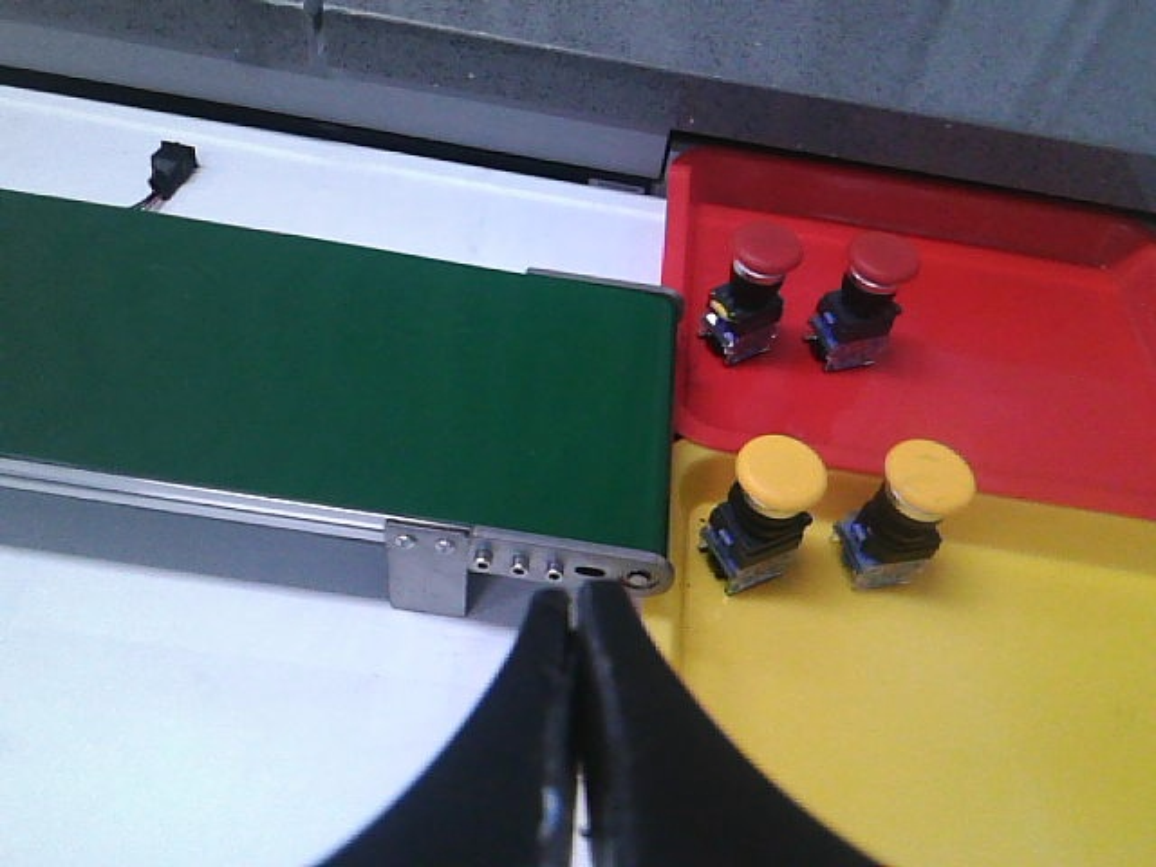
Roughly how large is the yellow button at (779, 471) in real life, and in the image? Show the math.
Physical size ≈ 3.6 cm
Opposite edges: (762, 436), (799, 511)
Size in the image = √((799 - 762)² + (511 - 436)²) = 84 px
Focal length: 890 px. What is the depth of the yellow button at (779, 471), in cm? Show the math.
Distance = focal length × physical size / size in the image = 890 × 3.6 / 84 = 38.1 cm
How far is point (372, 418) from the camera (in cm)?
36.9
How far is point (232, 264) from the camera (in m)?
0.41
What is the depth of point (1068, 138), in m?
0.53
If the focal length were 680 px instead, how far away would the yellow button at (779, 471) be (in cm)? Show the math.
Distance = focal length × physical size / size in the image = 680 × 3.6 / 84 = 29.1 cm
